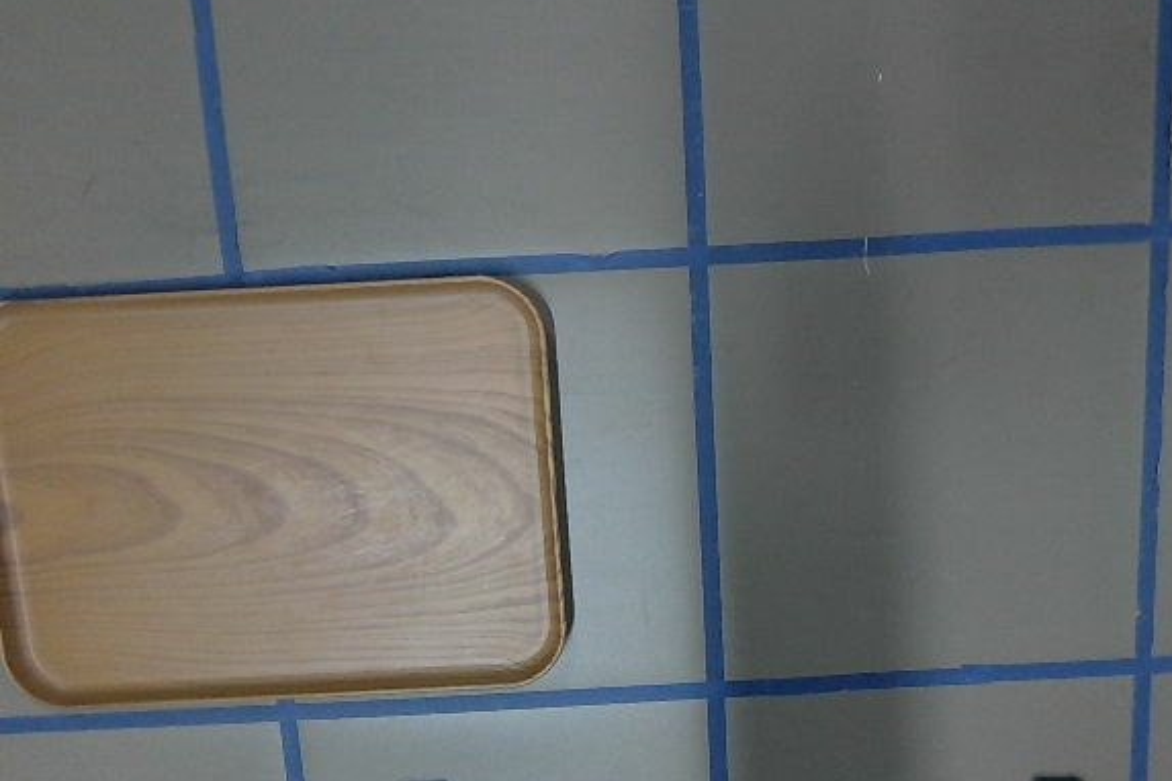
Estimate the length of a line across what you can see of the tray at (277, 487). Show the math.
Real size ≈ 22.7 cm
Edges: (269, 288), (290, 696)
Size in pixels = √((290 − 269)² + (696 − 288)²) = 409 px
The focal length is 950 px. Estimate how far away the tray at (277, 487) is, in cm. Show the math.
Distance = focal length × real size ÷ size in pixels = 950 × 22.7 ÷ 409 = 52.7 cm
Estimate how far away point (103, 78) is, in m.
0.479
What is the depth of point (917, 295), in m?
0.500
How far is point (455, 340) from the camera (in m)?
0.501
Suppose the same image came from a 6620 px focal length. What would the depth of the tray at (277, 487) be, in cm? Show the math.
Distance = focal length × real size ÷ size in pixels = 6620 × 22.7 ÷ 409 = 367.4 cm
